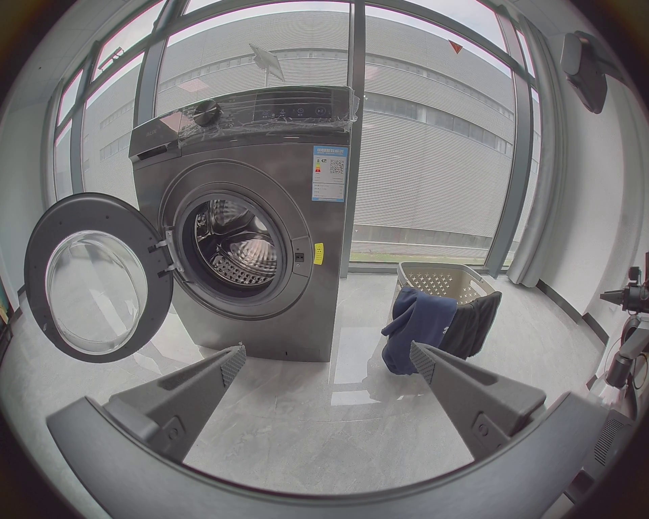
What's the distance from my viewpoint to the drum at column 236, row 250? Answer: 71.9 cm.
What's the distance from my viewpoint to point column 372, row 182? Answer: 106.4 cm.
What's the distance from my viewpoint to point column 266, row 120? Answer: 26.9 cm.
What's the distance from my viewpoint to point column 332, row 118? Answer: 26.9 cm.
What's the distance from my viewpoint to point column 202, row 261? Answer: 49.8 cm.
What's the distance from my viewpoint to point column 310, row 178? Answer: 33.0 cm.
